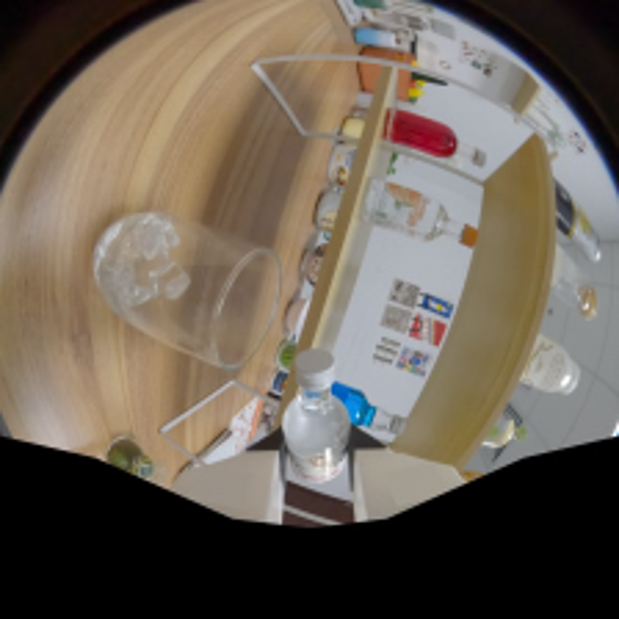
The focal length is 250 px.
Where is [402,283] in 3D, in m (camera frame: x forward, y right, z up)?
(1.846, 0.745, 0.226)

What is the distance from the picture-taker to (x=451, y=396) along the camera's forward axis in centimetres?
23.1

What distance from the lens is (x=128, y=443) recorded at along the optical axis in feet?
0.58

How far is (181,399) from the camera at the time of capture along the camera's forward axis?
287 mm

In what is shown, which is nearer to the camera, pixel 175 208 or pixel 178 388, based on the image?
pixel 175 208

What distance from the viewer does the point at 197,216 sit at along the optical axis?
217mm

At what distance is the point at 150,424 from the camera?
0.23 meters

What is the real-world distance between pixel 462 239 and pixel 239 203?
253 millimetres

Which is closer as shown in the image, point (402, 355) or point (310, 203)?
point (310, 203)

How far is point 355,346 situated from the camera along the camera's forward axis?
6.634ft

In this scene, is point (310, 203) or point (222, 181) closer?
point (222, 181)

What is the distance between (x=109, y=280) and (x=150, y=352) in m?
0.14

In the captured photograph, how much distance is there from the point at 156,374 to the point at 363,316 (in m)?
1.85

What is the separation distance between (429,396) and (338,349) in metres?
1.78

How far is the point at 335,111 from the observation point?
41.1 cm

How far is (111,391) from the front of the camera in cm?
16.3

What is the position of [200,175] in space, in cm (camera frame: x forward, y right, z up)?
(19.4, -10.8, 13.5)

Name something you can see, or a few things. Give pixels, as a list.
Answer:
- small clear bottle [316, 429]
- glass [194, 288]
